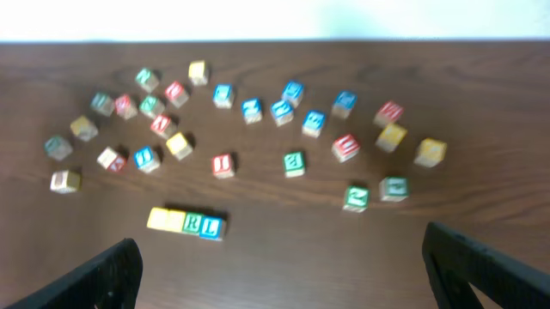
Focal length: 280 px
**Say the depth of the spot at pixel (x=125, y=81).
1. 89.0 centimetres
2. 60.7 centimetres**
2.

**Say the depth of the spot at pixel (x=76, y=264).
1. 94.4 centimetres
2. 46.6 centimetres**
2.

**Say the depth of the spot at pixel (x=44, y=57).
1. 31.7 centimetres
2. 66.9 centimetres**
2.

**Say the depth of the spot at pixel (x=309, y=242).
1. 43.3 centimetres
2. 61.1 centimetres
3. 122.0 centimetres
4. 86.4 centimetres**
1.

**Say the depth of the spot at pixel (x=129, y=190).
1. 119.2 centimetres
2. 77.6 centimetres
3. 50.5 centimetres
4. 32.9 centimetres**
3.

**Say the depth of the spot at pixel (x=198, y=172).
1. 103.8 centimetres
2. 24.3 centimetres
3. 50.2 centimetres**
3.

